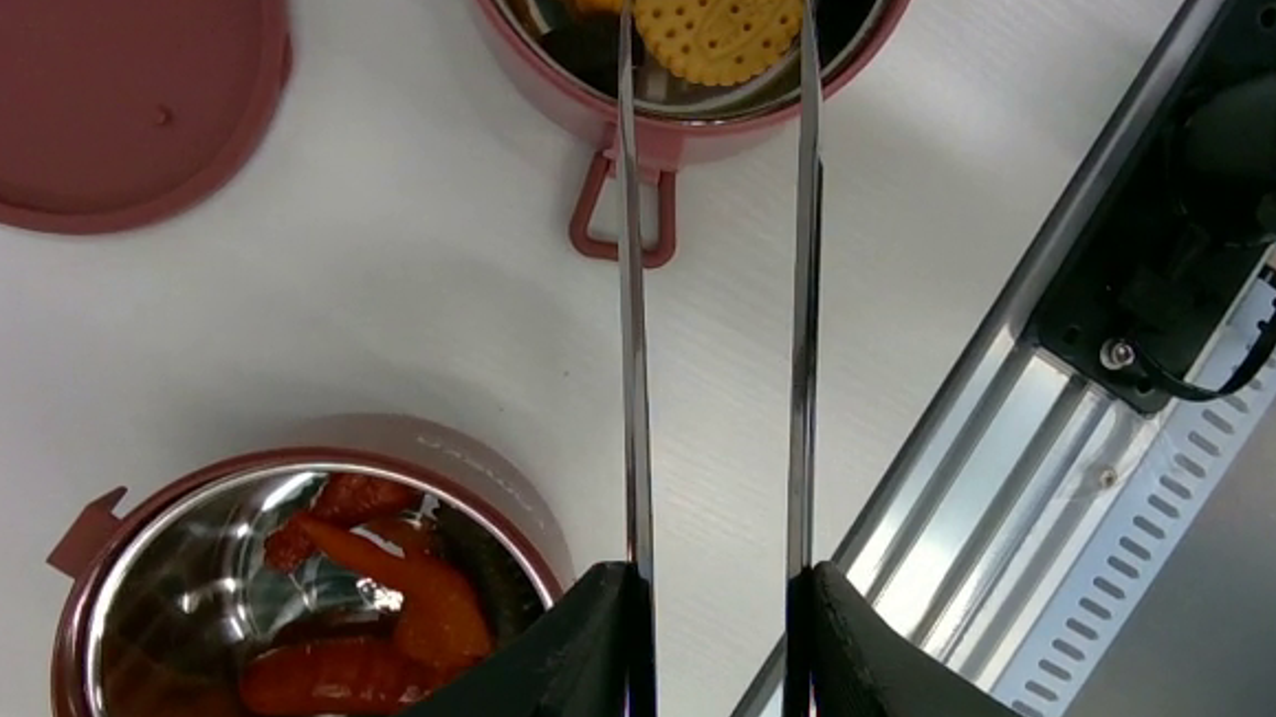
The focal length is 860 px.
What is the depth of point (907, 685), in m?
0.092
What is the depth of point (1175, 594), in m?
0.389
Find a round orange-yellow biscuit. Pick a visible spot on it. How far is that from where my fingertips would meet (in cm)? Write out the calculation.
Where the fingertips would meet: at (714, 585), depth ≈ 14.9 cm
Round orange-yellow biscuit: at (720, 9), depth ≈ 22.6 cm
Ahead = object depth - fingertip depth = 22.6 - 14.9 = 7.7 cm
Right of the fingertips ≈ 0.2 cm
Down from the fingertips ≈ -14.2 cm
Straight-line distance = √(ahead² + right² + down²) = √(7.7² + 0.2² + (-14.2)²) = 16.2 cm
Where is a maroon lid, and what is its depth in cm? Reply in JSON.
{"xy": [141, 56], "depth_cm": 28.0}
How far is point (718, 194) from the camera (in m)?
0.321
